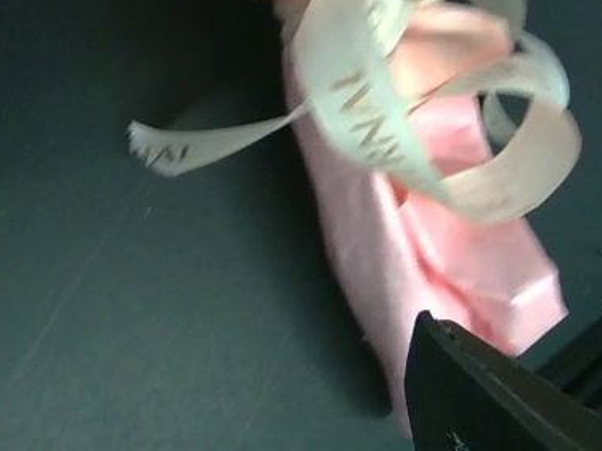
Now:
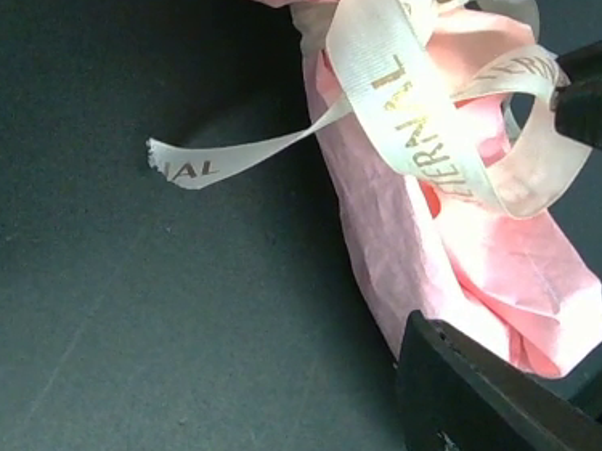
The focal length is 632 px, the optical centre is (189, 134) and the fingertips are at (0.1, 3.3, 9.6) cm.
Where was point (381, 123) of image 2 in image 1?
[340, 122]
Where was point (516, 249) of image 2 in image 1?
[478, 238]
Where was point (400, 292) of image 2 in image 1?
[366, 274]
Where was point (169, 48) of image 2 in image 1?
[151, 35]
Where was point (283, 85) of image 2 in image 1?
[263, 73]
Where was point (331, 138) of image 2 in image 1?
[306, 128]
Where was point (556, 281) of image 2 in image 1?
[514, 268]
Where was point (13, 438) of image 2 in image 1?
out of view
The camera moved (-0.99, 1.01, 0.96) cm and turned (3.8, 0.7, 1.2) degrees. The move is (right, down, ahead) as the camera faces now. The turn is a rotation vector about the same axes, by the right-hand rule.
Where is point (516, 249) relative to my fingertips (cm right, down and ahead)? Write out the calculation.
In image 1: (478, 238)
Lens distortion: small
Corrected for the turn = (478, 238) rotated by (-3.8, -0.7, -1.2) degrees = (475, 275)
Shift in x = 475 - 516 = -41 px
Pixels from centre = 475 - 189 = 286 px
Depth = (focal length · move right - pixels from centre · move ahead) / shift = (632 · (-0.99) - 286 · 0.96) / (-41) = (-625.68 - 274.56) / (-41) = -900.24 / (-41) = 22.0 cm
Right of the camera = (x - centre x) · depth / focal length = (516 - 189) · 22.0 / 632 = 11.4 cm
Down from the camera = (y - centre y) · depth / focal length = (249 - 134) · 22.0 / 632 = 4.0 cm
From the fingertips = (right, down, depth) - fingertips = (11.4, 4.0, 22.0) - (0.1, 3.3, 9.6) = (11.3, 0.7, 12.4) cm
Between the fingers? no
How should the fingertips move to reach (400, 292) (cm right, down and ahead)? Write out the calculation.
In image 1: (366, 274)
Lens distortion: small
Corrected for the turn = (366, 274) rotated by (-3.8, -0.7, -1.2) degrees = (364, 314)
Shift in x = 364 - 400 = -36 px
Pixels from centre = 364 - 189 = 175 px
Depth = (focal length · move right - pixels from centre · move ahead) / shift = (632 · (-0.99) - 175 · 0.96) / (-36) = (-625.68 - 168) / (-36) = -793.68 / (-36) = 22.0 cm
Right of the camera = (x - centre x) · depth / focal length = (400 - 189) · 22.0 / 632 = 7.3 cm
Down from the camera = (y - centre y) · depth / focal length = (292 - 134) · 22.0 / 632 = 5.5 cm
From the fingertips = (right, down, depth) - fingertips = (7.3, 5.5, 22.0) - (0.1, 3.3, 9.6) = (7.2, 2.2, 12.4) cm
Between the fingers? no
